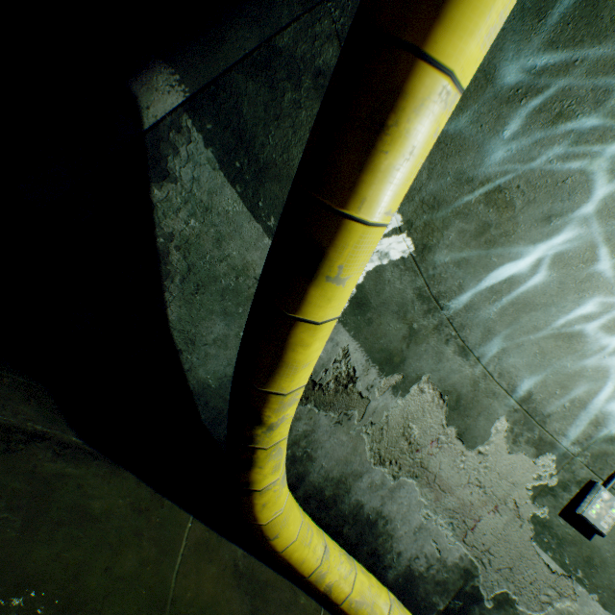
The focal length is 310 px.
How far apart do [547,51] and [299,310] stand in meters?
2.32

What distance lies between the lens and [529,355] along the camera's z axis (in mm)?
3355

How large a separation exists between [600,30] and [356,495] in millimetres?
4098

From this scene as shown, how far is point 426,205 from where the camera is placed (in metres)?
2.62

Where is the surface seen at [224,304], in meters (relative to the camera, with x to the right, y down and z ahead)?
(-0.60, -0.02, 2.22)

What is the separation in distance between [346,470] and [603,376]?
285 centimetres

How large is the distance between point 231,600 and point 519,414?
3.32 metres

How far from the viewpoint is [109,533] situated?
1.83 metres

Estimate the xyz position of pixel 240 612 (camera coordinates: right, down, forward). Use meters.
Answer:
(-0.49, 2.25, 2.26)

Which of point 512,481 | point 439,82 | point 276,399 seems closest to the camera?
point 439,82

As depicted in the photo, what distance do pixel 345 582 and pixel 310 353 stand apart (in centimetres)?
265

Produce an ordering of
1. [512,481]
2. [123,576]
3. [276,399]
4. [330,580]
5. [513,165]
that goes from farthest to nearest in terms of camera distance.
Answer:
1. [512,481]
2. [330,580]
3. [513,165]
4. [123,576]
5. [276,399]

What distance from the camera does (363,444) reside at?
10.7 ft

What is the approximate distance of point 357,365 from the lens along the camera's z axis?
10.1ft

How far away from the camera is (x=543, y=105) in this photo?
2.13 m

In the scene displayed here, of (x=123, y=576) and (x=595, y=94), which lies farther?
(x=595, y=94)

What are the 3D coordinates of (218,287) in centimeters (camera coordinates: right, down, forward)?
(-62, -14, 215)

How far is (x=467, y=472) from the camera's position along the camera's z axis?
11.3 ft

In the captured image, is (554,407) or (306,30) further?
(554,407)

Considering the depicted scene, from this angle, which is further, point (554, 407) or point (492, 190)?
point (554, 407)

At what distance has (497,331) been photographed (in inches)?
130

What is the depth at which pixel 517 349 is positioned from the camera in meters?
3.35

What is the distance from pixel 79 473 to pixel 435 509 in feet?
11.1
